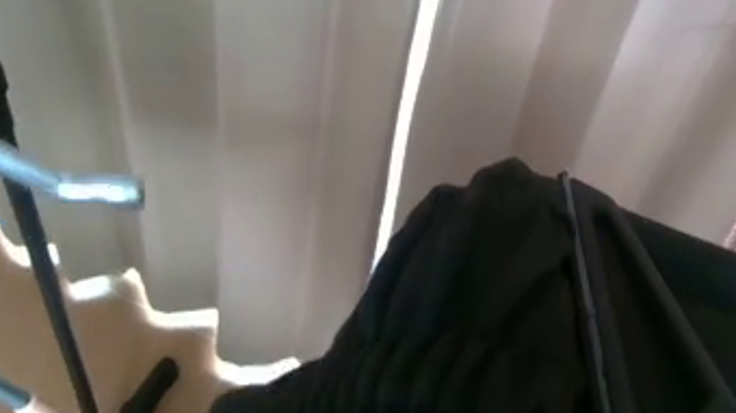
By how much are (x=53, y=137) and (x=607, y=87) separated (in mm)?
804

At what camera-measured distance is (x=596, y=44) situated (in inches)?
26.98

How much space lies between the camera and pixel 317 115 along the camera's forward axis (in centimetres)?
89.3

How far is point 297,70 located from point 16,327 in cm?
85.6

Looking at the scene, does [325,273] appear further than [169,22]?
Yes

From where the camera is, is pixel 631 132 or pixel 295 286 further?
pixel 295 286

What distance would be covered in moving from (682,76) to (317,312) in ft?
2.39

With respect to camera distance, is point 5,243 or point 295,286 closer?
point 295,286

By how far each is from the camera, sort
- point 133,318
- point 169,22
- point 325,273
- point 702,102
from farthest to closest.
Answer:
1. point 133,318
2. point 325,273
3. point 169,22
4. point 702,102

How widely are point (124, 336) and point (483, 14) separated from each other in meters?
1.00

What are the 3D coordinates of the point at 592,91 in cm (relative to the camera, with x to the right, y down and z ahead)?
(24.0, -12.3, 72.3)

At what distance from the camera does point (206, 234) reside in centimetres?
114.5

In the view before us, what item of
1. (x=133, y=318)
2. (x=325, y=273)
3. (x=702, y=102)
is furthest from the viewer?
(x=133, y=318)

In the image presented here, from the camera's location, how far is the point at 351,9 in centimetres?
77.0

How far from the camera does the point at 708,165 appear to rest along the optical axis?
0.72 meters

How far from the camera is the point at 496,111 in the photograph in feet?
2.59

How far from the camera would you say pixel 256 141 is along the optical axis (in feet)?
3.15

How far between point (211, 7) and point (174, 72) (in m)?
0.12

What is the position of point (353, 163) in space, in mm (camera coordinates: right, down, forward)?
(-13, -55, 927)

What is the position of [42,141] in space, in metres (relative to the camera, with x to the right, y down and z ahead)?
(-0.470, -0.094, 1.122)

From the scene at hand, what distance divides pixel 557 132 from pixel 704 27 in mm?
204

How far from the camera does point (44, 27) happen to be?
949 mm

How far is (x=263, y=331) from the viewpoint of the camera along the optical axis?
1294 mm
